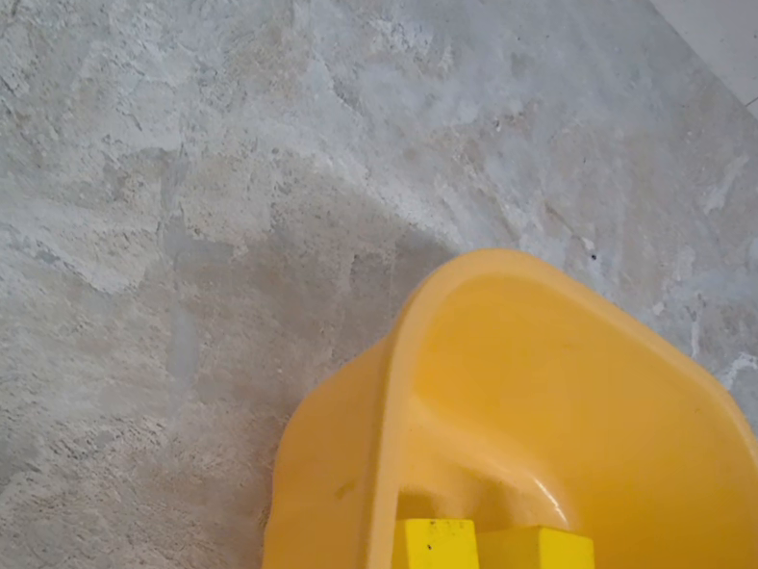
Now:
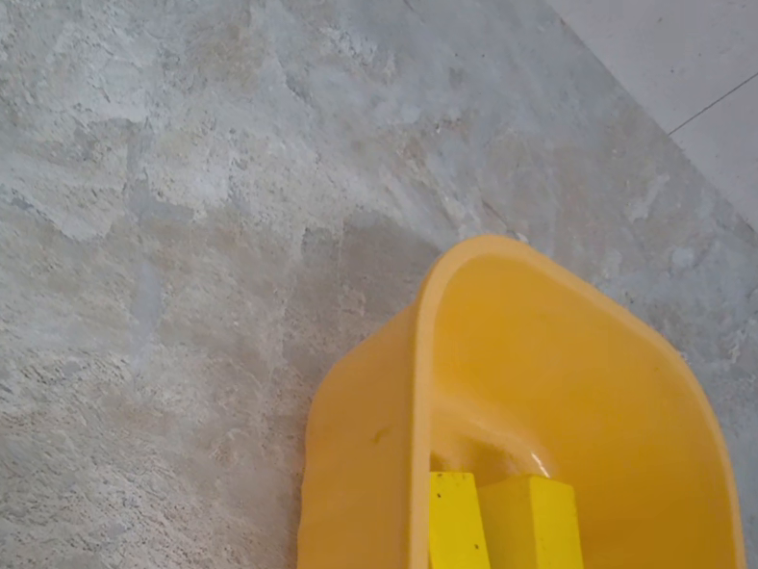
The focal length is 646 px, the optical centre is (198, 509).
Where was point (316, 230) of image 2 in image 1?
[366, 256]
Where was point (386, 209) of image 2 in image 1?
[440, 224]
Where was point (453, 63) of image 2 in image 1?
[514, 47]
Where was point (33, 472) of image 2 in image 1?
[64, 559]
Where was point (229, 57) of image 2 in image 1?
[270, 64]
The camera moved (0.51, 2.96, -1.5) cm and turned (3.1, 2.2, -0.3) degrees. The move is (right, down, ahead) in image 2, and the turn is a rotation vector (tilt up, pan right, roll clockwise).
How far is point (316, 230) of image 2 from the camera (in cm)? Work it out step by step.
In image 1: (366, 256)
Lens distortion: small, but non-square pixels can throw off triangulation
Depth by eye ≈ 24.6 cm
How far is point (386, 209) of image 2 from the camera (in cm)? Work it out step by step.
In image 1: (440, 224)
Lens distortion: small, but non-square pixels can throw off triangulation
Depth by eye ≈ 26.8 cm
